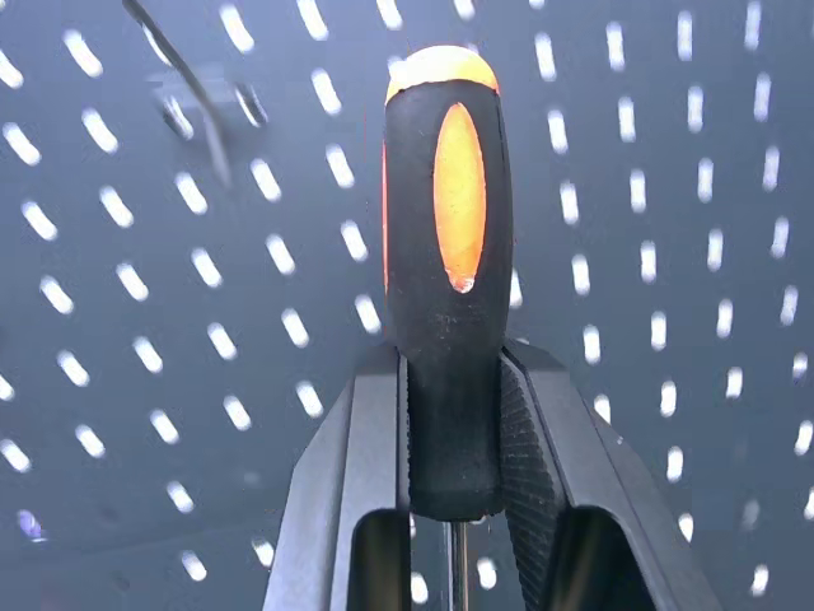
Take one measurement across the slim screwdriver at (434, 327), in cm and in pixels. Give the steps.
Physical size ≈ 1.9 cm
Endpoints: (393, 327), (504, 327)
Size in pixels = 504 - 393 = 111 px
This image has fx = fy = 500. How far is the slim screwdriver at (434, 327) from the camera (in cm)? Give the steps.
Depth = focal length · physical size / size in pixels = 500 · 1.9 / 111 = 8.6 cm
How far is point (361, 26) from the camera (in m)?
0.138
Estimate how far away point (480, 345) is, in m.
0.082
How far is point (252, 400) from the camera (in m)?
0.139
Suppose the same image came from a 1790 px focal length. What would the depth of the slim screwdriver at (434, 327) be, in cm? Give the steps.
Depth = focal length · physical size / size in pixels = 1790 · 1.9 / 111 = 30.6 cm
